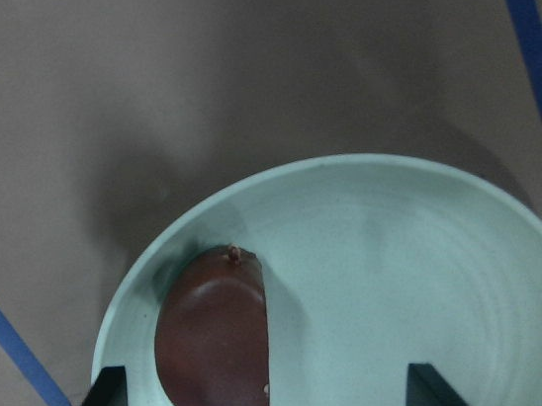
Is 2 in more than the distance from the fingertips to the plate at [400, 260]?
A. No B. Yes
A
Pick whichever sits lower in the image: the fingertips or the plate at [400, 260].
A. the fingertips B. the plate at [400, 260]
A
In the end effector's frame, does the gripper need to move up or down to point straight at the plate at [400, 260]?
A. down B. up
B
